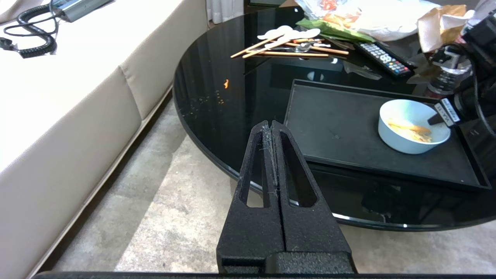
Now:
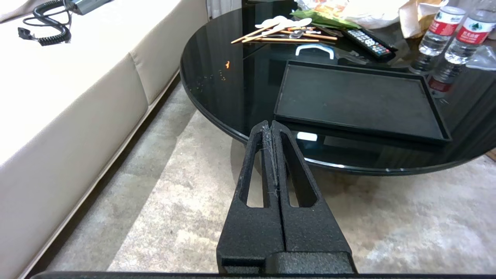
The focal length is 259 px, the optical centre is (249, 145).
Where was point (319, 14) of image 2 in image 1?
[328, 25]
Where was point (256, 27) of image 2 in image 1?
[259, 38]
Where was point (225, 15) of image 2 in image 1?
[226, 23]
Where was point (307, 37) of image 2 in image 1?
[315, 51]
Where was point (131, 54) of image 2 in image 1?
[121, 67]
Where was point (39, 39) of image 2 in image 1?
[20, 51]
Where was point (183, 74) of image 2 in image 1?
[176, 96]
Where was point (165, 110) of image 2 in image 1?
[160, 122]
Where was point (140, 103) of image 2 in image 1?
[132, 118]
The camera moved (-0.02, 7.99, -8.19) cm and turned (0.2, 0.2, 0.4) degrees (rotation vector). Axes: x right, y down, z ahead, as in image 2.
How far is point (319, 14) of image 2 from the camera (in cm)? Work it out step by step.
In image 1: (328, 25)
Lens distortion: small
Without the rotation = (328, 25) rotated by (-0.2, -0.2, -0.4) degrees = (326, 26)
Disparity in y = 26 - 14 = 12 px
Pixels from centre = 26 - 145 = -119 px
Depth = (focal length * move down - pixels from centre * move ahead) / disparity = (259 * 7.99 - (-119) * (-8.19)) / 12 = (2069.41 - 974.61) / 12 = 1094.8 / 12 = 91.2 cm
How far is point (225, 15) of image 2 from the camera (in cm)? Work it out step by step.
In image 1: (226, 23)
Lens distortion: small
Without the rotation = (226, 23) rotated by (-0.2, -0.2, -0.4) degrees = (224, 24)
Disparity in y = 24 - 15 = 9 px, too small to triangulate
Depth: about 101.2 cm
